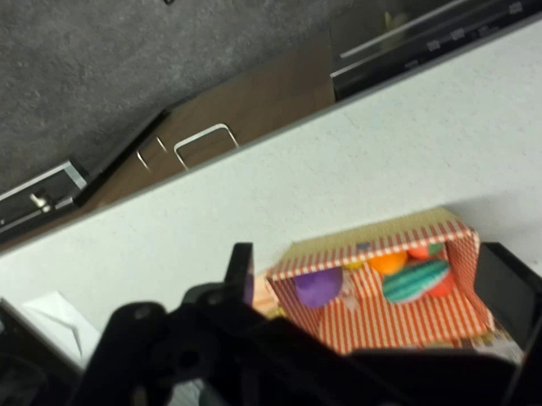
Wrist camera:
Is the basket seen at x=389, y=332 at less than 500 millimeters from the camera? Format: JSON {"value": false}
Report the point-to-point distance between the basket seen at x=389, y=332 and the spot at x=233, y=287. (Unit: millimeters) Format: JSON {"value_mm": 539}
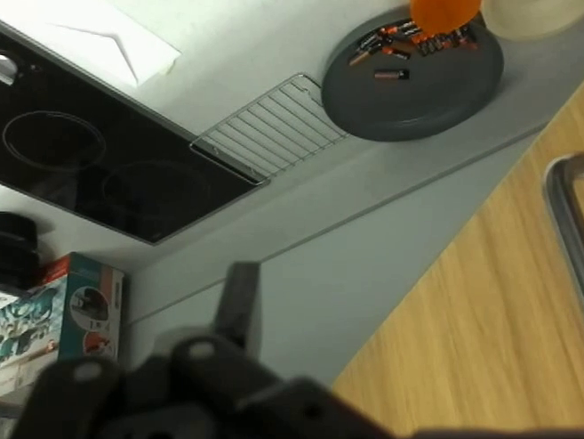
Is the spot at x=440, y=77 at less than 520 millimeters from the camera? Format: JSON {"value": false}
Report the point-to-point distance between the spot at x=124, y=287 and the spot at x=440, y=77. (Unit: millimeters) Format: JSON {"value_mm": 805}
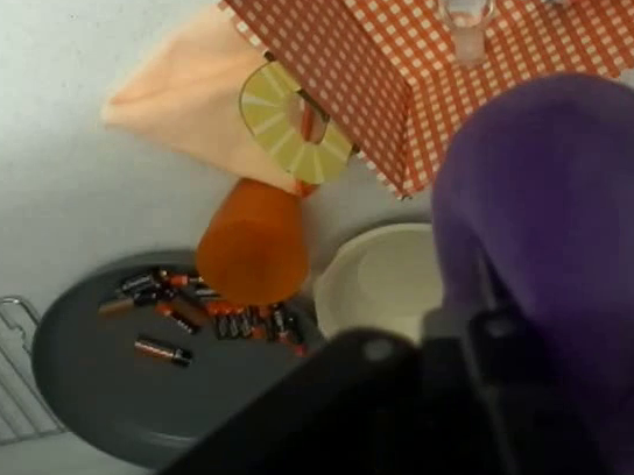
Is the spot at x=50, y=401 at less than 400 millimeters from the camera? Format: JSON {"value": false}
Report the point-to-point distance between the spot at x=502, y=405 and the spot at x=428, y=285. (Unit: millimeters) Format: JSON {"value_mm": 611}
